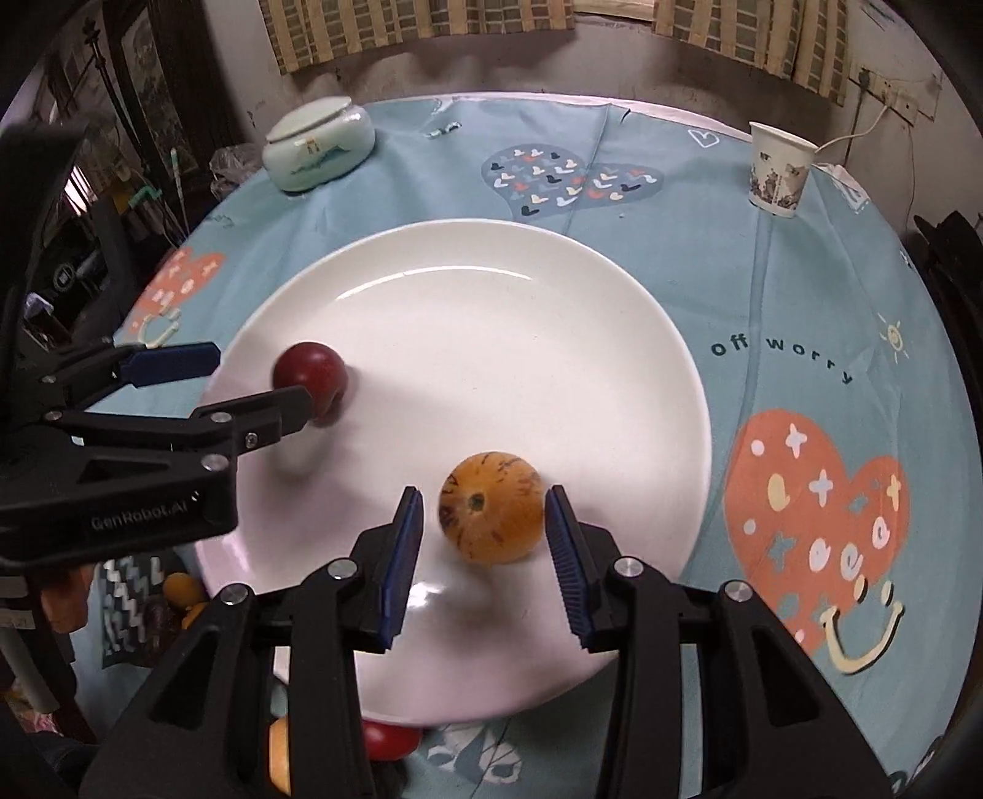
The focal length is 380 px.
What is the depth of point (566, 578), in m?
0.090
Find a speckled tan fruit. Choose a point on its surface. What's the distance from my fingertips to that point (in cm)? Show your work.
Where the fingertips would meet: pixel (489, 506), depth ≈ 12.9 cm
Speckled tan fruit: pixel (493, 492), depth ≈ 12.5 cm
Ahead = object depth − fingertip depth = 12.5 − 12.9 = -0.4 cm
Right of the fingertips ≈ 0.1 cm
Down from the fingertips ≈ -0.6 cm
Total distance = √(ahead² + right² + down²) = √((-0.4)² + 0.1² + (-0.6)²) = 0.7 cm
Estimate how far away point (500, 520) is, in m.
0.121
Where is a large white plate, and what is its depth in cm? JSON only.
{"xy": [476, 334], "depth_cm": 20.1}
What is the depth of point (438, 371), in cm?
19.3
